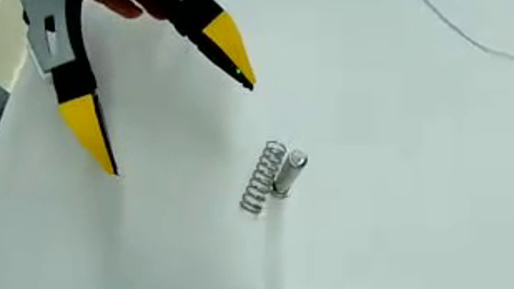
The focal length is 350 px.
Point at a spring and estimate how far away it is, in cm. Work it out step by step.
Pixel: (258, 188)
Endpoints: (248, 211), (278, 143)
Size in pixels = √((278 − 248)² + (211 − 143)²) = 74 px
Physical size ≈ 5.5 cm
Depth = focal length × physical size / size in pixels = 350 × 5.5 / 74 = 26.0 cm
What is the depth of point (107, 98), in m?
0.256
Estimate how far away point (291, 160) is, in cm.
19.9
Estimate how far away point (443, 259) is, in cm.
25.1
